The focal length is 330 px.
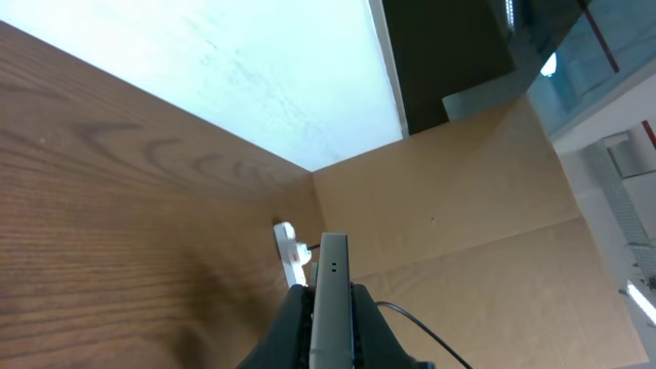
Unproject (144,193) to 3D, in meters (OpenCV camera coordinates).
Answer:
(-0.248, 0.011, 0.441)

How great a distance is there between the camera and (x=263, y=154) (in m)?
0.88

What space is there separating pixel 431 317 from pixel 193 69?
956mm

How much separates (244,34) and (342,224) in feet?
2.69

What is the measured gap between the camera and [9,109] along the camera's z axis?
12.33 inches

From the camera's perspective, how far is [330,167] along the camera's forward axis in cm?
122.5

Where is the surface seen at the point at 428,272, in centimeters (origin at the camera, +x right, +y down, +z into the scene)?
(31.6, 27.9, 106.3)

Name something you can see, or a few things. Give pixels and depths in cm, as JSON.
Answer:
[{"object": "phone", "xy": [332, 287], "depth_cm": 8.5}]

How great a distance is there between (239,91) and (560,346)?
1.07 metres

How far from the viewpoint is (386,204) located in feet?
3.73

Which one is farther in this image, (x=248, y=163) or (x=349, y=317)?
(x=248, y=163)

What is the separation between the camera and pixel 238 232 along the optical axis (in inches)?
25.01

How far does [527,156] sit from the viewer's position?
1.02 m

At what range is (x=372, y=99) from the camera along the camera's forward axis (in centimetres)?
77.7

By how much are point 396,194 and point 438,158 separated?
0.18m

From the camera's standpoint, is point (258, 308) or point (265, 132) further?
point (265, 132)

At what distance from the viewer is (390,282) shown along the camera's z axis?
3.593ft

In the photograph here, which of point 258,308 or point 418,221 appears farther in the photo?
point 418,221
